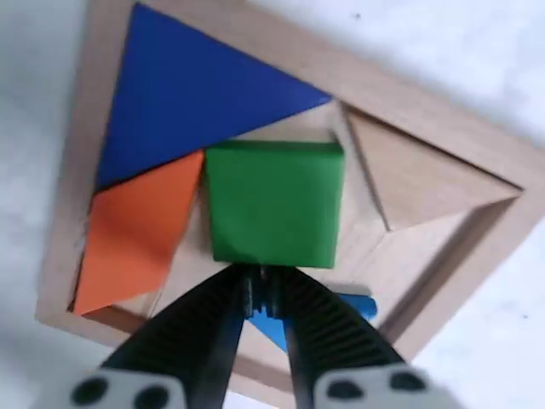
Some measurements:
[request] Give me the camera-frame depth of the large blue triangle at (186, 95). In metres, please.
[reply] 0.093
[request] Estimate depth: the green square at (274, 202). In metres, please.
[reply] 0.102
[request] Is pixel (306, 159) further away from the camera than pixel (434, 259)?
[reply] no
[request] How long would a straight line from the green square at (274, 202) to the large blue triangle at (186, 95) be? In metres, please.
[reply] 0.035
